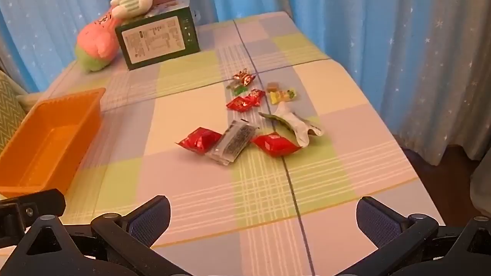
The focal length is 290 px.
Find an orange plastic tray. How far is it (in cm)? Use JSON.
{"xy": [43, 154], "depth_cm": 47.5}
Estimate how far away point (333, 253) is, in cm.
28.4
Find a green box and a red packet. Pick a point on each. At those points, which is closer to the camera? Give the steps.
Green box: at (160, 35), depth ~ 66.4 cm
Red packet: at (274, 143), depth ~ 38.8 cm
Depths: 38.8 < 66.4
Closer: red packet
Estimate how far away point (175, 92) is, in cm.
57.9
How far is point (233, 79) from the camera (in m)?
0.59
